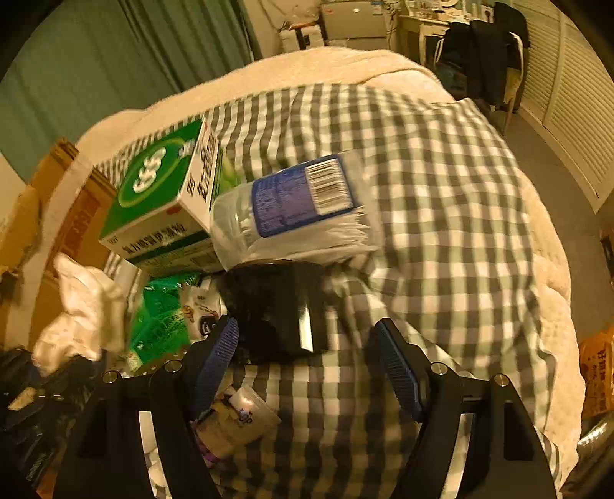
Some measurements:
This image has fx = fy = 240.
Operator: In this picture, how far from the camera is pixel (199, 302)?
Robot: about 14.1 centimeters
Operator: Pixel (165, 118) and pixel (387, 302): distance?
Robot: about 50.2 centimeters
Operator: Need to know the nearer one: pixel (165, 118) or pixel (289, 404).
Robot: pixel (289, 404)
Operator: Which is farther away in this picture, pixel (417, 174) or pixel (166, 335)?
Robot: pixel (417, 174)
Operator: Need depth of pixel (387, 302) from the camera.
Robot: about 13.0 centimeters
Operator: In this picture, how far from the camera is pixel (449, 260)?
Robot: about 12.5 centimeters
